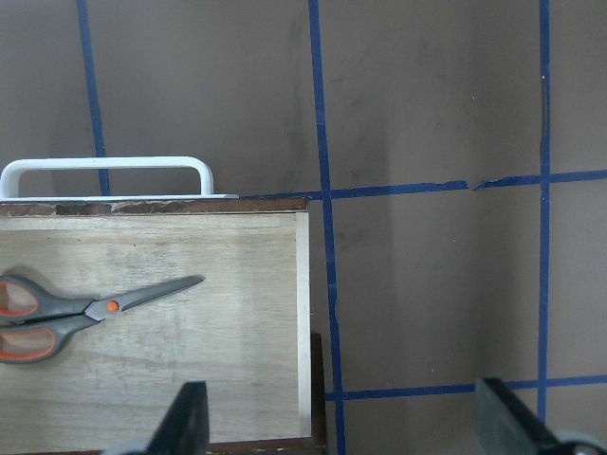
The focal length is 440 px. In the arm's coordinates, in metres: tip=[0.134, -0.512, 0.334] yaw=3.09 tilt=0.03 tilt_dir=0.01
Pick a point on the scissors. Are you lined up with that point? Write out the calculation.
Scissors: at (45, 319)
Where the gripper would land: (326, 251)
Gap right in the picture ≈ -0.245 m
Gap up in the picture ≈ -0.038 m
Picture right, in the arm's axes = (cos(yaw), sin(yaw)) = (cos(3.09), sin(3.09)) = (-0.999, 0.052)
Picture up, in the arm's axes = (-sin(yaw), cos(yaw)) = (-0.052, -0.999)
Move = gap right × picture right + gap up × picture up = -0.245 × (-0.999, 0.052) + (-0.038) × (-0.052, -0.999) = (0.247, 0.025) m
Goal = tip + move = (0.134, -0.512) + (0.247, 0.025) = (0.381, -0.487) m
Length of the move = √(0.247² + 0.025²) = 0.248 m
Lined up (within 0.02 m)? 0.248 ≥ 0.02, so no
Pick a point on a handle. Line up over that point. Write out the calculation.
Handle: at (28, 343)
Where the gripper would land: (326, 251)
Gap right in the picture ≈ -0.263 m
Gap up in the picture ≈ -0.060 m
Picture right, in the arm's axes = (cos(yaw), sin(yaw)) = (cos(3.09), sin(3.09)) = (-0.999, 0.052)
Picture up, in the arm's axes = (-sin(yaw), cos(yaw)) = (-0.052, -0.999)
Move = gap right × picture right + gap up × picture up = -0.263 × (-0.999, 0.052) + (-0.060) × (-0.052, -0.999) = (0.266, 0.046) m
Goal = tip + move = (0.134, -0.512) + (0.266, 0.046) = (0.400, -0.466) m
Length of the move = √(0.266² + 0.046²) = 0.270 m
Lined up before moving (within 0.02 m)? 0.270 ≥ 0.02, so no
